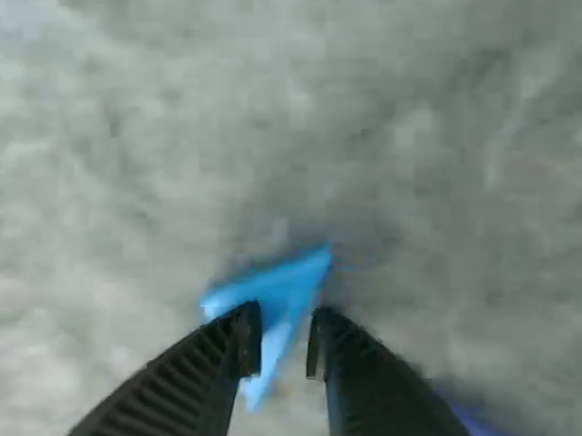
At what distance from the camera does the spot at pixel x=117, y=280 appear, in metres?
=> The depth is 0.127 m.
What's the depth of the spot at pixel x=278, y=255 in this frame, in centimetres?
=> It's roughly 12.2 cm from the lens.
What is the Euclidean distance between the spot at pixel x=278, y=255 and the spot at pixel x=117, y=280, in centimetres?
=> About 4.2 cm, straight-line.
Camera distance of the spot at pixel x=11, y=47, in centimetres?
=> The camera is 11.5 cm from the spot at pixel x=11, y=47.
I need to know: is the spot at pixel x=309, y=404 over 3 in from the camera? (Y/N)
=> Y.
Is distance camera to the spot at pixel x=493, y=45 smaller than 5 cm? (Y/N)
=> N.
